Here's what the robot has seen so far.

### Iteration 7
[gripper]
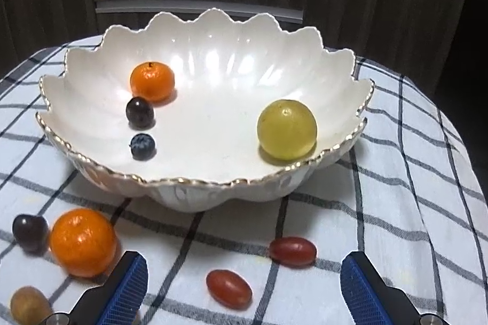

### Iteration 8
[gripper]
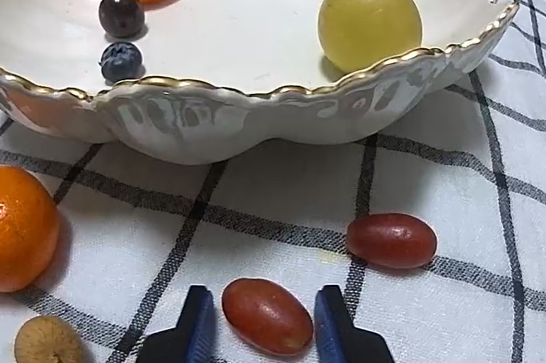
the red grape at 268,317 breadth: 0.019 m
